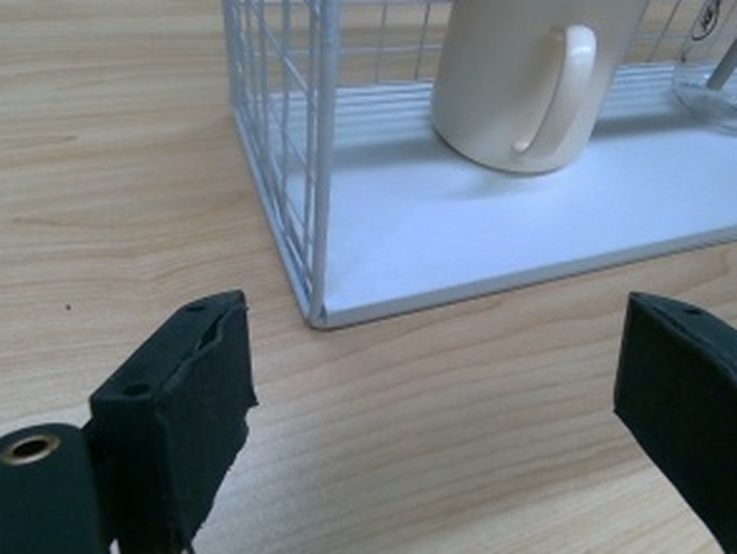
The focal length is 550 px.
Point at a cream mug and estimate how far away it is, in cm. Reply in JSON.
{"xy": [534, 44], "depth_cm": 22.0}
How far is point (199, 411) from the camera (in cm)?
7.7
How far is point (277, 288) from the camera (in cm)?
22.7
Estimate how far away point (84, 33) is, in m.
0.336
